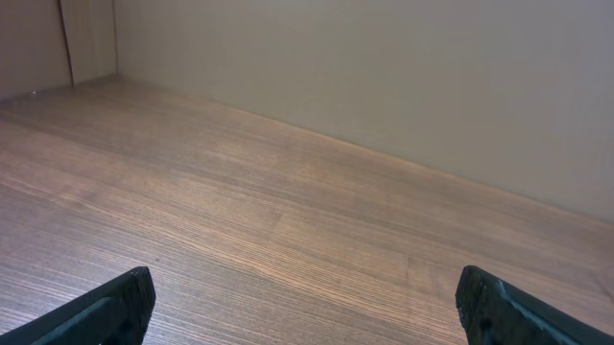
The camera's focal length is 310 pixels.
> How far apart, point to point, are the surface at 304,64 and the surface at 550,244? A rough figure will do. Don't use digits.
Fifty centimetres
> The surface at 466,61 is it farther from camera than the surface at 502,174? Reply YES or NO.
NO
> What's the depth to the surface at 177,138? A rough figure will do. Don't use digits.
Forty-nine centimetres
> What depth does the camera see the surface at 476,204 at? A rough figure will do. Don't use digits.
Fifty-three centimetres
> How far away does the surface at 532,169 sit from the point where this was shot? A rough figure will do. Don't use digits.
Fifty-eight centimetres
